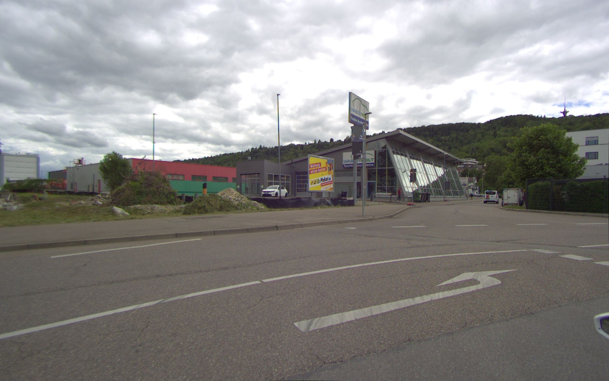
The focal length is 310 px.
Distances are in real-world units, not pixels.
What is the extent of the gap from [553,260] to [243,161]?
47059mm

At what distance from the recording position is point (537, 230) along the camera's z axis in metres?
11.0

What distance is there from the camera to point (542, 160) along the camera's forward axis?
32689 millimetres

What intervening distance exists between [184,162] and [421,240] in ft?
181

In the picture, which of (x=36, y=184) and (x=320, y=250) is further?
(x=36, y=184)

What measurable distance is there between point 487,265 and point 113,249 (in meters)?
7.95

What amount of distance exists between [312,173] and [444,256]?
18.8 m

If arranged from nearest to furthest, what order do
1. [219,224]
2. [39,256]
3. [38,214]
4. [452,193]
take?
[39,256] → [219,224] → [38,214] → [452,193]

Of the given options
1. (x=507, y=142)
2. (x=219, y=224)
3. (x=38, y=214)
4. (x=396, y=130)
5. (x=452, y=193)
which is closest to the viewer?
(x=219, y=224)

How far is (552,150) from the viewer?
109 feet

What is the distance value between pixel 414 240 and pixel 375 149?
3746cm

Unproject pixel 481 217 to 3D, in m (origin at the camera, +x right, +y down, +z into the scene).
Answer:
(8.41, 1.14, 15.03)

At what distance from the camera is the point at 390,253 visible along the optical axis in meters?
6.98

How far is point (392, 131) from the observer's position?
141 ft

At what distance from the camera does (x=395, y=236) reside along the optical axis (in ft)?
31.2

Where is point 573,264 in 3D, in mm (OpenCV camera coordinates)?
(5403, 1394, 6329)

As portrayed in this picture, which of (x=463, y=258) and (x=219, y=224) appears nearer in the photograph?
(x=463, y=258)

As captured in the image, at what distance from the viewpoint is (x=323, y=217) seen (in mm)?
12295

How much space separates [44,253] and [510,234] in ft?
40.8

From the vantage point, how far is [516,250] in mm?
7591

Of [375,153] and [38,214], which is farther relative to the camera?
[375,153]

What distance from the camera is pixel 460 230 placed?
10.8 m

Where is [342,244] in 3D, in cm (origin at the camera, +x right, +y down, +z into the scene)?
(91, 126, 794)
